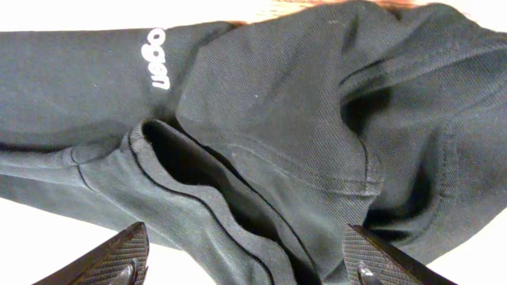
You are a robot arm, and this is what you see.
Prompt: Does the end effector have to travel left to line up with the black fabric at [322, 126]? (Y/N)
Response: N.

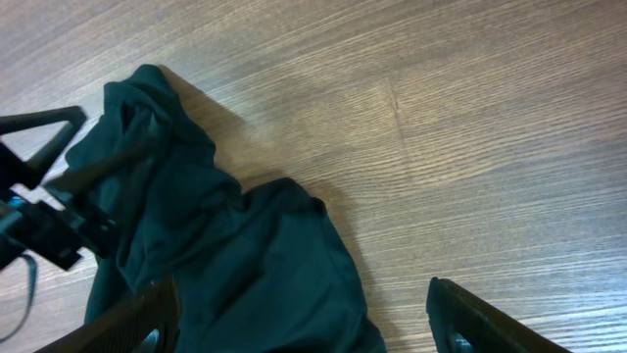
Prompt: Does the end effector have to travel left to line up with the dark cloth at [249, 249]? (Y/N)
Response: Y.

